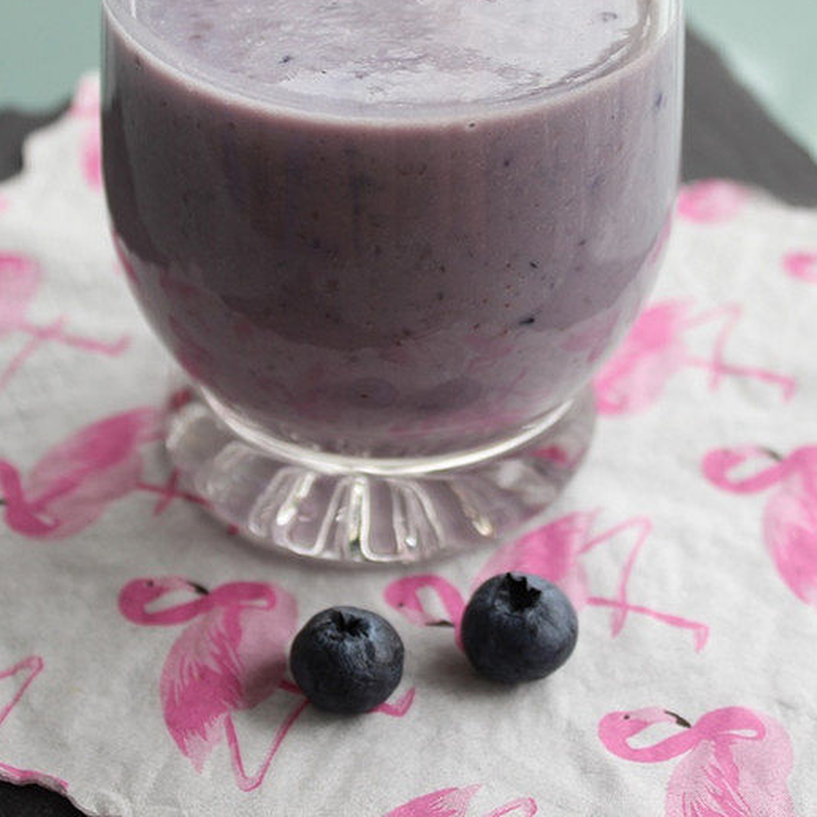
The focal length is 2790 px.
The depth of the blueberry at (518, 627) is 15 in.
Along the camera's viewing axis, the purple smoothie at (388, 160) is 14 in out.
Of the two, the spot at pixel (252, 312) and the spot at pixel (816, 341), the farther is the spot at pixel (816, 341).
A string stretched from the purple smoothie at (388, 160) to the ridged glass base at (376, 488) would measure 3 in.
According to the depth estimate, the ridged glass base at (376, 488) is 16 in from the camera.
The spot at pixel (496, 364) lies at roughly 15 in from the camera.
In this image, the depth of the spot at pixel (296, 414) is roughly 16 in.
